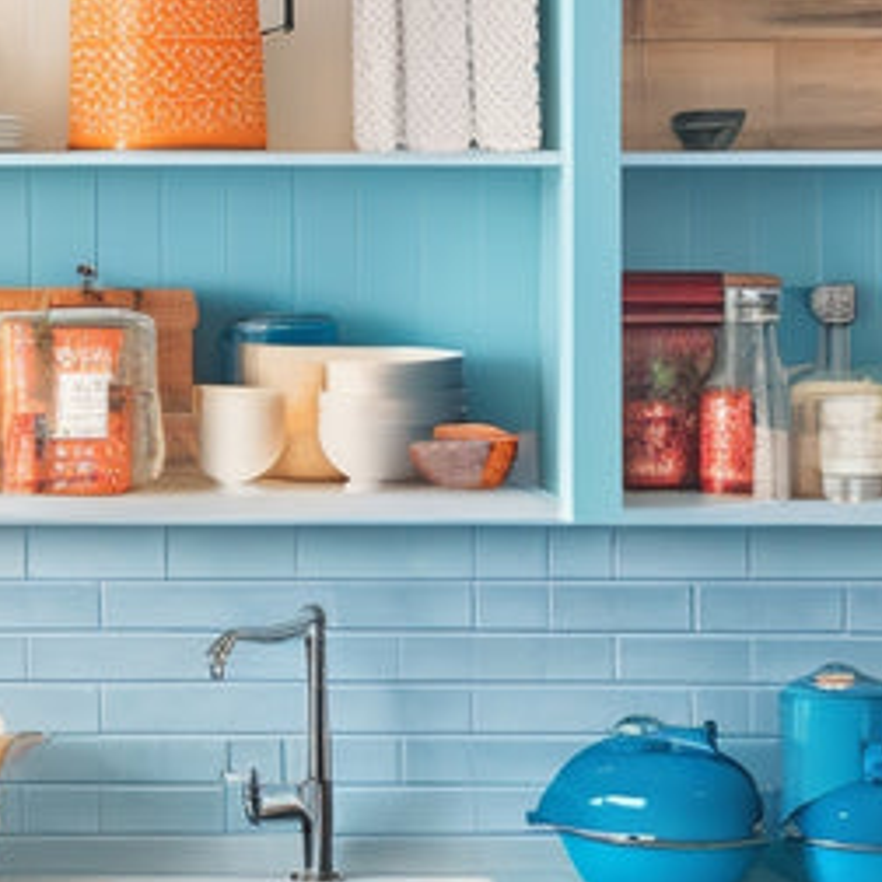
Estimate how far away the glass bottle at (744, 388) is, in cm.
300.0
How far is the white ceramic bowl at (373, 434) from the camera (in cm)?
299.2
